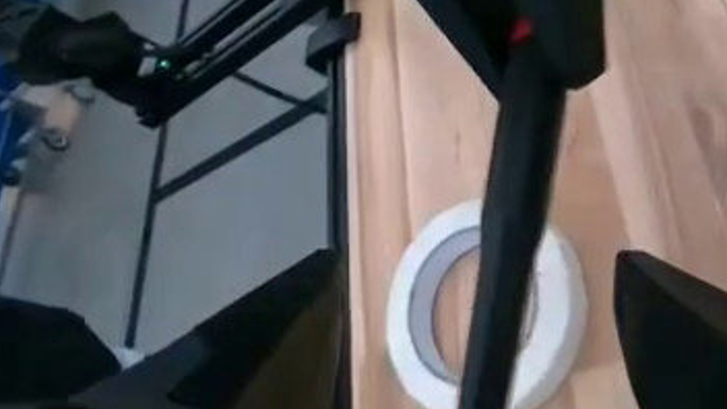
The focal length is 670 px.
depth of pixel (552, 267)
Measure in cm. A rough figure will do.
roughly 31 cm
Tell me the distance from the camera to pixel (248, 372). Measure in cm. A rough figure will do.
roughly 7 cm
Depth to pixel (71, 104), please. Measure in cm. A rough figure will do.
roughly 349 cm
Under 60 cm from the camera, pixel (653, 197)?
yes
checking depth order, pixel (327, 290) or pixel (366, 9) nearer the camera?
pixel (327, 290)
In three-dimensional space, how far apart are pixel (71, 104) and pixel (403, 240)? Measure in cm. A rough figure will do.
roughly 347 cm
